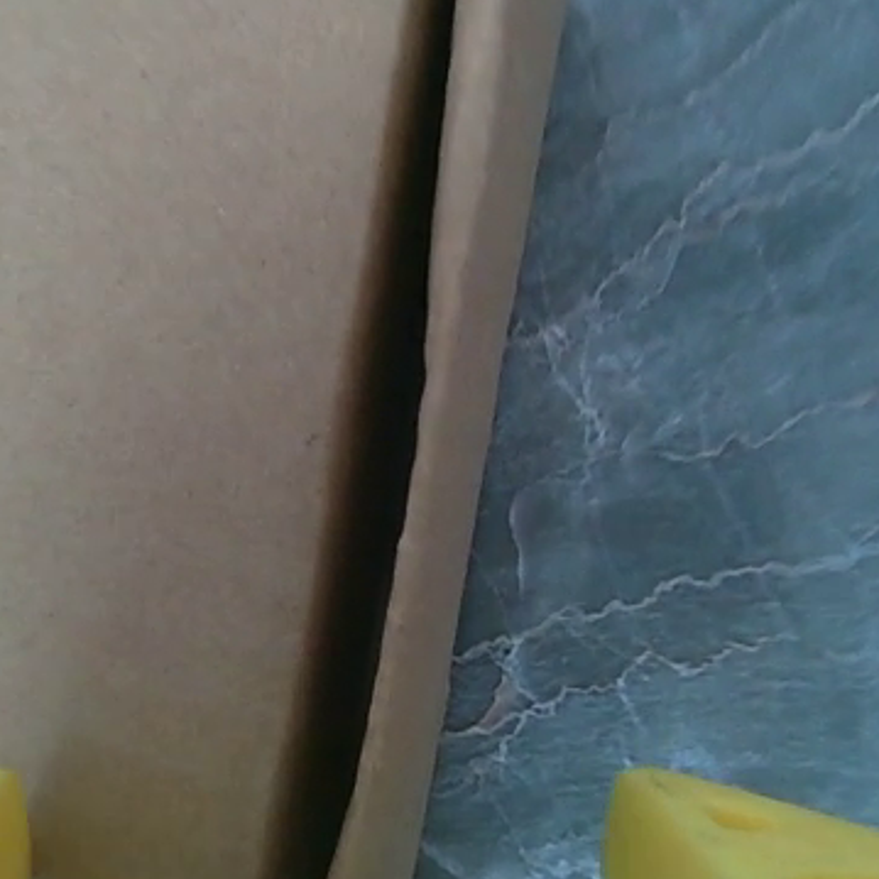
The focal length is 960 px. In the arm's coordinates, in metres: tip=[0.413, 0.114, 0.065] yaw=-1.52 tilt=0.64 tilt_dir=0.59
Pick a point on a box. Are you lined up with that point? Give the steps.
Box: at (20, 250)
Going straight down, the gripper lands at: (318, 809)
Error right in the picture ~ -0.031 m
Error up in the picture ~ 0.058 m
Picture right, in the arm's axes = (cos(yaw), sin(yaw)) = (cos(-1.52), sin(-1.52)) = (0.051, -0.999)
Picture up, in the arm's axes = (-sin(yaw), cos(yaw)) = (0.999, 0.051)
Move = error right * picture right + error up * picture up = -0.031 * (0.051, -0.999) + 0.058 * (0.999, 0.051) = (0.056, 0.034) m
Target = tip + move = (0.413, 0.114) + (0.056, 0.034) = (0.469, 0.148) m
Length of the move = sqrt(0.056**2 + 0.034**2) = 0.066 m
Lined up (within 0.02 m)? 0.066 >= 0.02, so no
